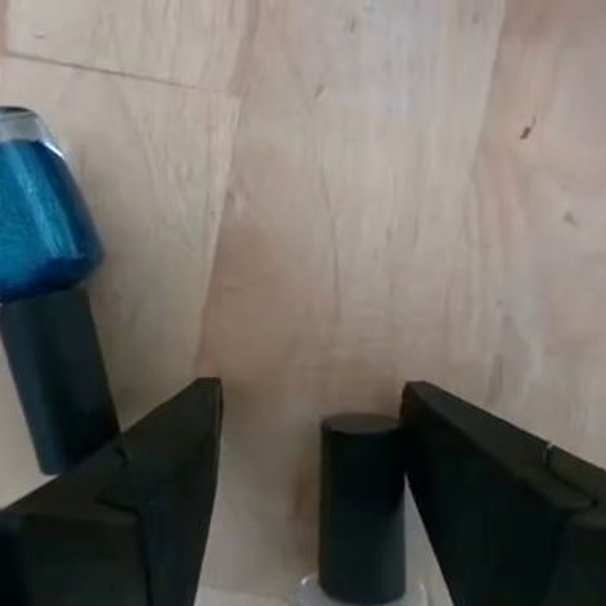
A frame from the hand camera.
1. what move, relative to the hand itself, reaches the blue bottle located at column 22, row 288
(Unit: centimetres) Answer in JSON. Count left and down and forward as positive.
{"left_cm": 4.5, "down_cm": -2.9, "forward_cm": -1.8}
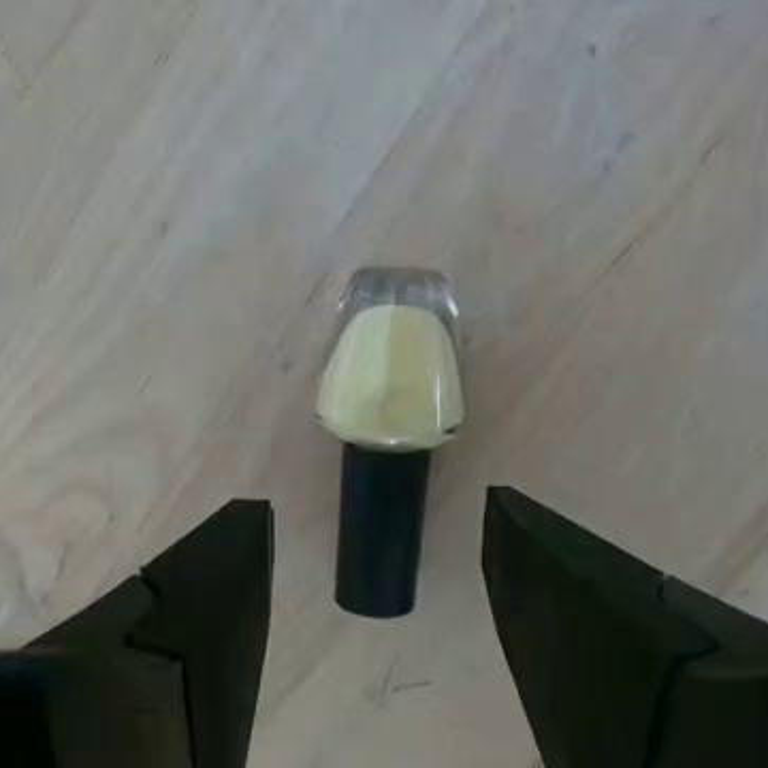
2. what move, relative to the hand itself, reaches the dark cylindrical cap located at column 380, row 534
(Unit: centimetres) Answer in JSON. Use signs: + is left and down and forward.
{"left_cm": -0.2, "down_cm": 1.2, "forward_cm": 1.2}
